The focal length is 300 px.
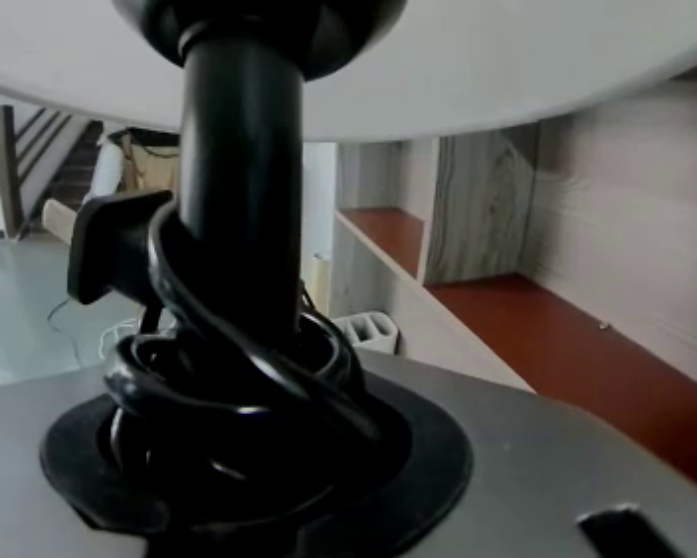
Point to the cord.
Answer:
(216, 359)

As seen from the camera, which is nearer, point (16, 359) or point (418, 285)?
point (418, 285)

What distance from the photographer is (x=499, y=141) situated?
10.90 inches

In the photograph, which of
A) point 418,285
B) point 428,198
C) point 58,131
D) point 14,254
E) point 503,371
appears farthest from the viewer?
point 58,131

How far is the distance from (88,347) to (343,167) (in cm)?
140.3

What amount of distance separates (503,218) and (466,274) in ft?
0.232

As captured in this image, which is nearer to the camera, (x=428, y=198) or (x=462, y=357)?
(x=428, y=198)

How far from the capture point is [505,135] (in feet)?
0.907

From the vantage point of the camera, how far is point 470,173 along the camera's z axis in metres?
0.280

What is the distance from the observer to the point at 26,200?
1856 millimetres

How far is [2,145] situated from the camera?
1376mm

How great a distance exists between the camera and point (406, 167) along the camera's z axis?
537 millimetres

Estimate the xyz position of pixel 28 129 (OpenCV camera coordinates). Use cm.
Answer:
(-321.5, -130.4, 167.6)

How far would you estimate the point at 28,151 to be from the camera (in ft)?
5.732

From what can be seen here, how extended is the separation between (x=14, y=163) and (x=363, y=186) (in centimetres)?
335.2

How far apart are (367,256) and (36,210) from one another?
3.495m

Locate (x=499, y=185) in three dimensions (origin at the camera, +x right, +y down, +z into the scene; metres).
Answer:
(0.160, -0.088, 0.297)

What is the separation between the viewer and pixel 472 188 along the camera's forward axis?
0.289 m
